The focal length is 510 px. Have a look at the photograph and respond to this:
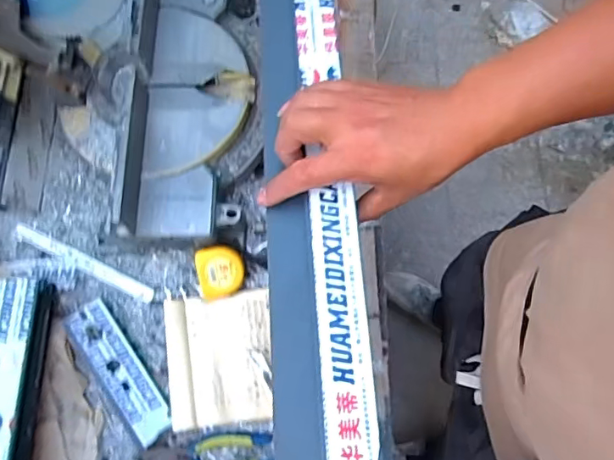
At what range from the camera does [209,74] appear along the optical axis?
0.778m

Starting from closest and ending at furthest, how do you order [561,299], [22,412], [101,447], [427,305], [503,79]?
1. [561,299]
2. [503,79]
3. [22,412]
4. [101,447]
5. [427,305]

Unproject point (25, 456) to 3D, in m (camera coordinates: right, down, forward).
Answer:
(-0.352, 0.283, 0.642)

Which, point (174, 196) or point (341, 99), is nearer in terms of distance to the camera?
point (341, 99)

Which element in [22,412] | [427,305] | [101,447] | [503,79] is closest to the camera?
[503,79]

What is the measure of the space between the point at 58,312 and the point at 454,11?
1552 millimetres

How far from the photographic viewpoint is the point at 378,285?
0.756 metres

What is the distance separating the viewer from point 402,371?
1393 millimetres

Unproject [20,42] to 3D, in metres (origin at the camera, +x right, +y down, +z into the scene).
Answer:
(-0.370, -0.242, 0.661)

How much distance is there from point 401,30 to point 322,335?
154.3cm

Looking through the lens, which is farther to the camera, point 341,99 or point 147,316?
point 147,316

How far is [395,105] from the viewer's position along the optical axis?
0.410 m

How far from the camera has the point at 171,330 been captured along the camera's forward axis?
0.728 m

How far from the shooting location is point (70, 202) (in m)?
0.792

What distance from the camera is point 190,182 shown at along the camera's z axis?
2.384ft

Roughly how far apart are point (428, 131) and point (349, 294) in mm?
139

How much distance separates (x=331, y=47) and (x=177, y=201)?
1.099 feet

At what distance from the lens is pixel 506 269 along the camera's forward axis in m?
0.538

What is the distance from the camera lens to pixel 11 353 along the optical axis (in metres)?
0.664

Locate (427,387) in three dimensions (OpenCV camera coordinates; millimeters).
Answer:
(322, 420, 1377)

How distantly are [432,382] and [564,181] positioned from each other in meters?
0.714

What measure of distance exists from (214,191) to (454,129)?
413mm
